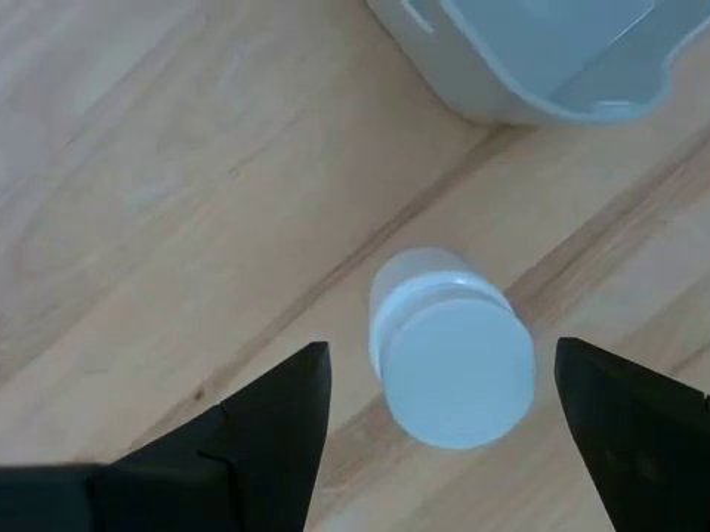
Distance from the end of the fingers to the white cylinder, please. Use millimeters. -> 6
